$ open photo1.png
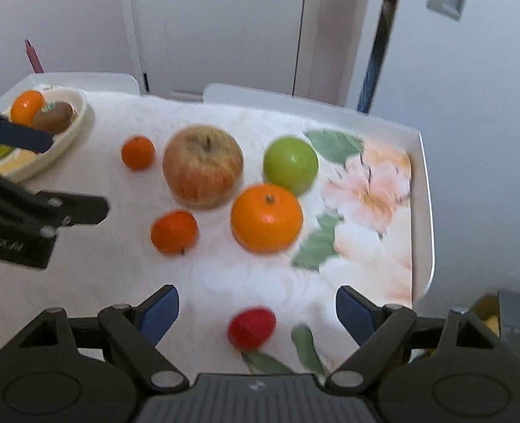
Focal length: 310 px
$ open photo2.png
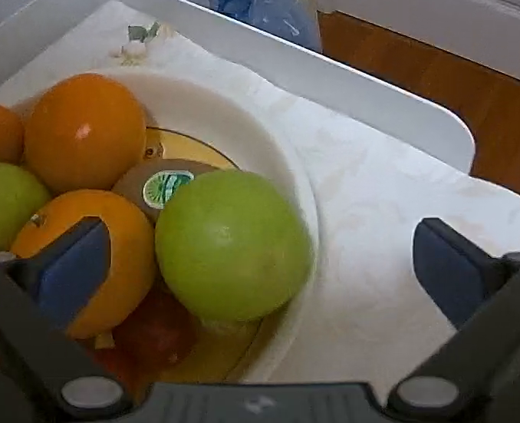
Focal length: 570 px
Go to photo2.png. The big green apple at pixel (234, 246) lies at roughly eighteen centimetres from the camera.
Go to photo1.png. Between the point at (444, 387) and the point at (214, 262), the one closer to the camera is the point at (444, 387).
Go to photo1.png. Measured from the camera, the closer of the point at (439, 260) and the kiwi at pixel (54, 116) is the kiwi at pixel (54, 116).
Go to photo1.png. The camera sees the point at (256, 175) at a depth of thirty-one centimetres.
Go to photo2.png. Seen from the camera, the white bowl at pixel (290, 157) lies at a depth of twenty-four centimetres.
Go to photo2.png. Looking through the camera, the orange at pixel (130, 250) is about nineteen centimetres away.
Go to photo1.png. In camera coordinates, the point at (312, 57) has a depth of one hundred ten centimetres.
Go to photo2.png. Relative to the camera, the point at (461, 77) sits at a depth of one hundred thirty centimetres.
